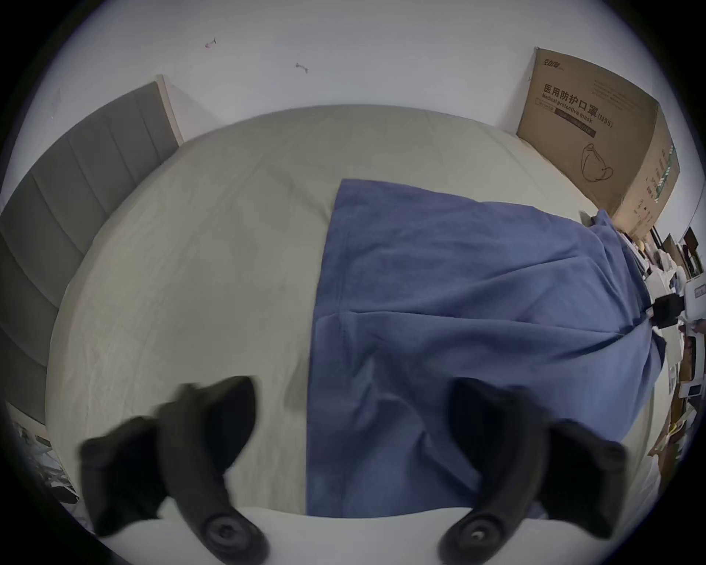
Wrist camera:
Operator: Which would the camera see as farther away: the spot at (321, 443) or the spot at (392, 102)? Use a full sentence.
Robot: Of the spot at (321, 443) and the spot at (392, 102), the one sitting further away is the spot at (392, 102).
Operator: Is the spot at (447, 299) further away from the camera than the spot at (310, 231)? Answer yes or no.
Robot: No
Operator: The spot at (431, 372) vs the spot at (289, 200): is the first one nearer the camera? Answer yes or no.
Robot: Yes
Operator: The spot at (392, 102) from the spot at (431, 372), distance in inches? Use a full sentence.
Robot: Between the spot at (392, 102) and the spot at (431, 372), the distance is 34.2 inches.
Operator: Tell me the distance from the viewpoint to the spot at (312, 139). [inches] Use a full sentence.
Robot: Looking through the camera, the spot at (312, 139) is about 13.0 inches away.
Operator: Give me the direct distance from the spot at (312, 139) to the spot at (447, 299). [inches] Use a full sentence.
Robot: The Euclidean distance from the spot at (312, 139) to the spot at (447, 299) measures 14.7 inches.
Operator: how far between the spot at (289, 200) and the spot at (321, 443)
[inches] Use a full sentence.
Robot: In the real scene, the spot at (289, 200) and the spot at (321, 443) are separated by 8.7 inches, point to point.
